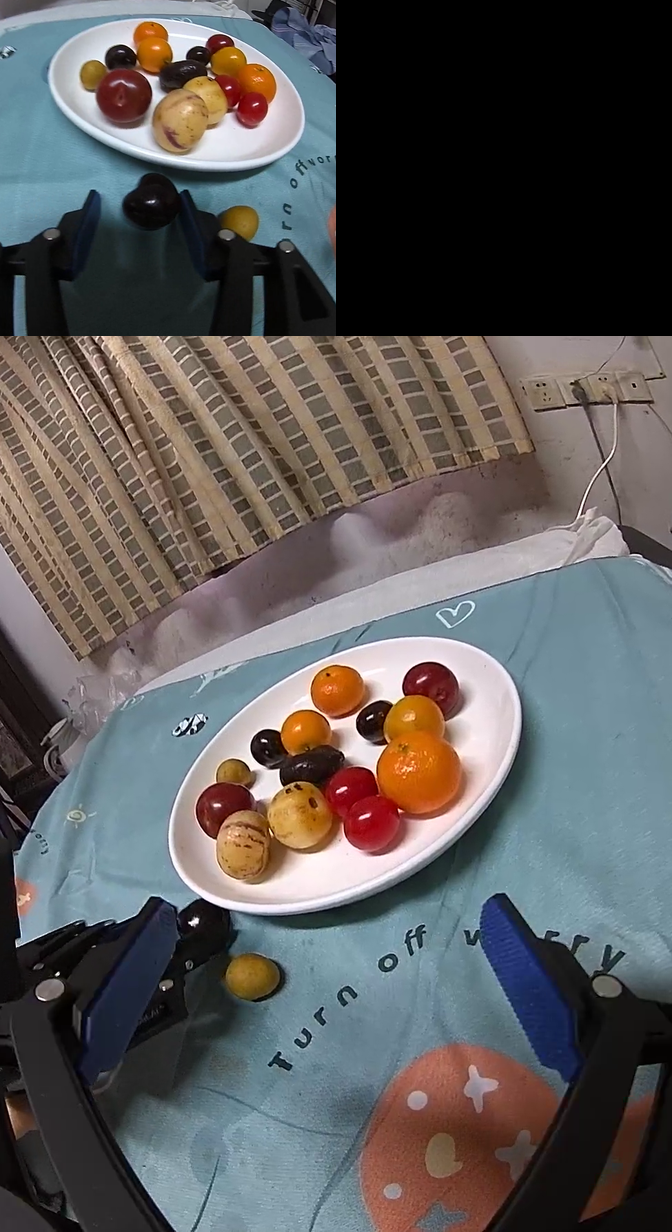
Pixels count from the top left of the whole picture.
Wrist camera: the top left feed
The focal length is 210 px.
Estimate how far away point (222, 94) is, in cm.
15.0
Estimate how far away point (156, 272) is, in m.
0.101
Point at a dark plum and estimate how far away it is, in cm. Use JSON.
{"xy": [151, 206], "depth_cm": 10.1}
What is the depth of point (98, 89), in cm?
14.4
